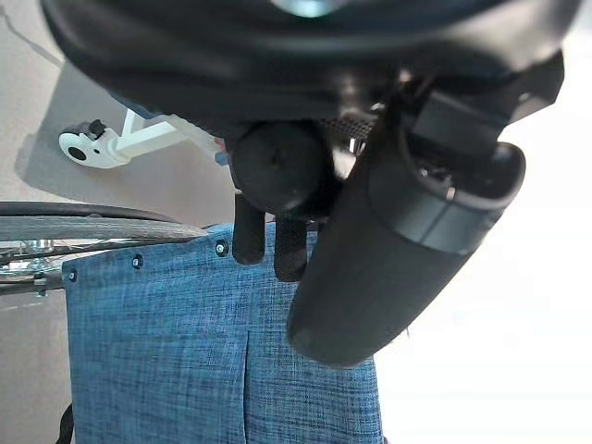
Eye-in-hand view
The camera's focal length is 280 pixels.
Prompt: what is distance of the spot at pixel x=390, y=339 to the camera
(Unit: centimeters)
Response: Approximately 7.4 cm

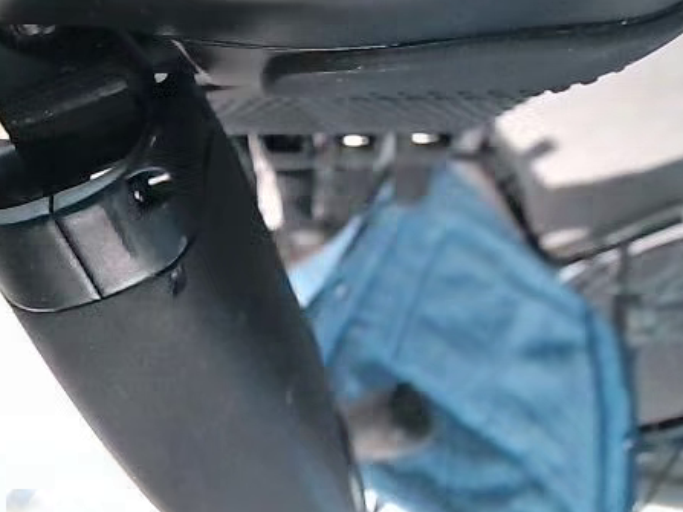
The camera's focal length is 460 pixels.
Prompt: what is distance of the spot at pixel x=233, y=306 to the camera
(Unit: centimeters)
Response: Approximately 6.0 cm

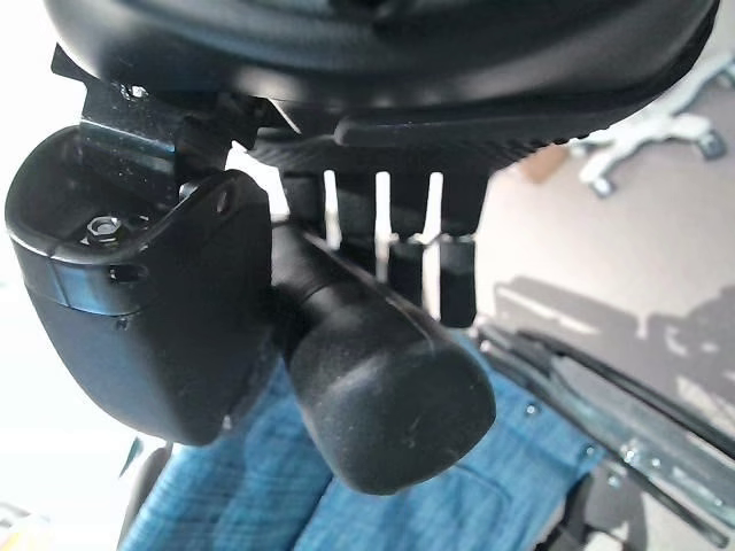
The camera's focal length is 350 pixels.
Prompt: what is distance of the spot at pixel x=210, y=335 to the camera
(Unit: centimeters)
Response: Approximately 7.0 cm

